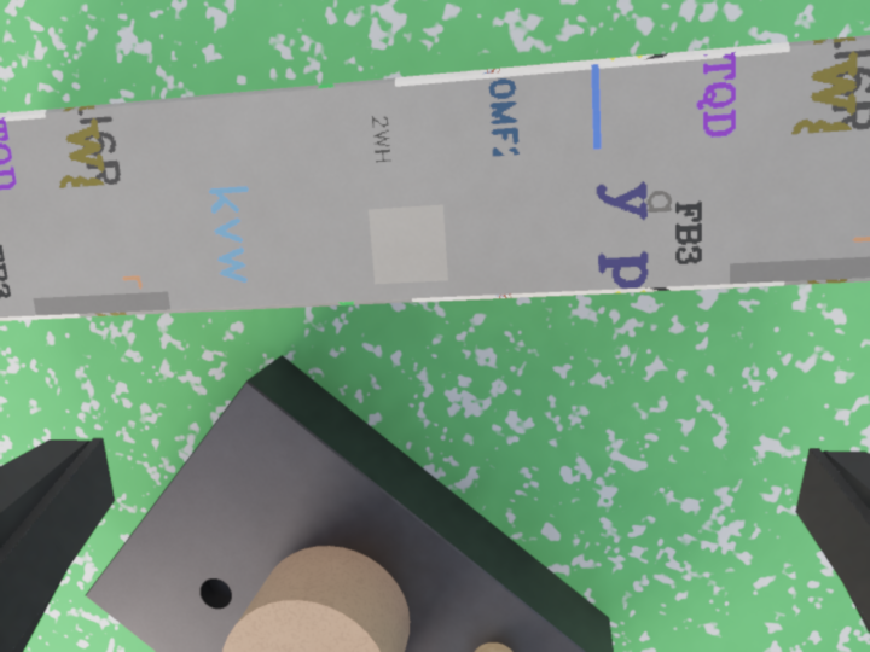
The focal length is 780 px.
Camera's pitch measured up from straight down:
14°
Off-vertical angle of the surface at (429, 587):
90°
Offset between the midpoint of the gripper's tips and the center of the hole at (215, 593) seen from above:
12 cm
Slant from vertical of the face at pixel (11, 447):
90°
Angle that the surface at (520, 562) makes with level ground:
90°
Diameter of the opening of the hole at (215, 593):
1 cm
